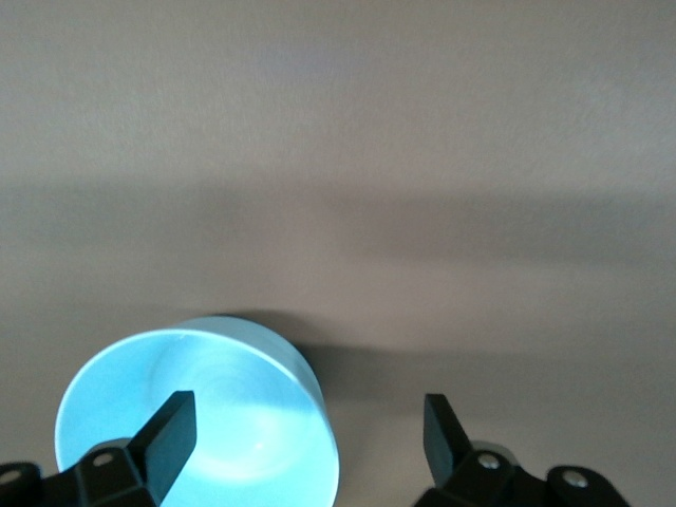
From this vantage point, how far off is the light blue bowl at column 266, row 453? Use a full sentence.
The light blue bowl at column 266, row 453 lies at roughly 21.3 cm from the camera.
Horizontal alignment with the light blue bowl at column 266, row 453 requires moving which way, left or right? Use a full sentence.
With respect to the fingers, the light blue bowl at column 266, row 453 is located on the left.
